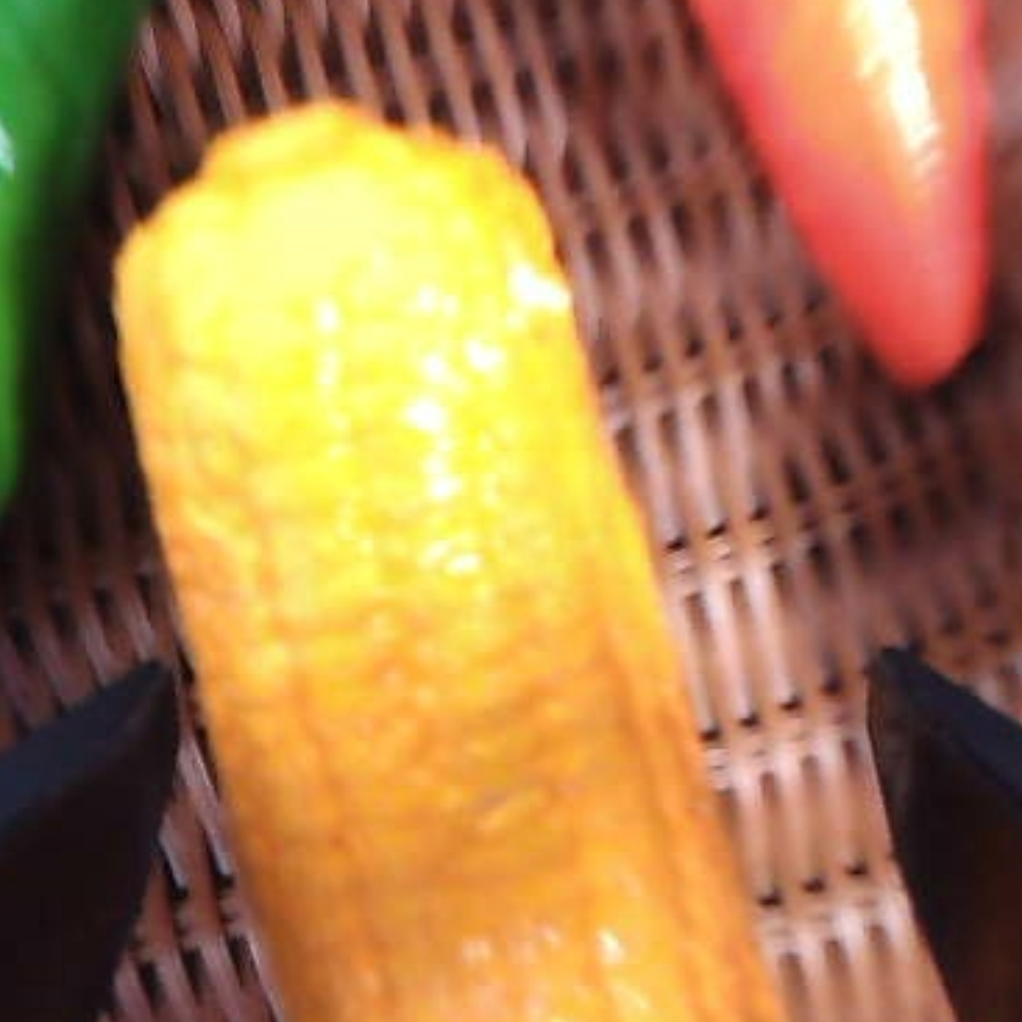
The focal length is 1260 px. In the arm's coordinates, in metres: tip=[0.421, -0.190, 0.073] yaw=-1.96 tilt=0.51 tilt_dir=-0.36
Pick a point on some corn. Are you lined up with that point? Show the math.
Corn: at (438, 636)
Where the gripper would land: (537, 689)
Gap right in the picture ≈ -0.009 m
Gap up in the picture ≈ 0.006 m
Picture right, in the arm's axes = (cos(yaw), sin(yaw)) = (cos(-1.96), sin(-1.96)) = (-0.379, -0.925)
Picture up, in the arm's axes = (-sin(yaw), cos(yaw)) = (0.925, -0.379)
Move = gap right × picture right + gap up × picture up = -0.009 × (-0.379, -0.925) + 0.006 × (0.925, -0.379) = (0.009, 0.006) m
Goal = tip + move = (0.421, -0.190) + (0.009, 0.006) = (0.430, -0.184) m
Length of the move = √(0.009² + 0.006²) = 0.011 m
Lined up (within 0.02 m)? 0.011 < 0.02, so yes
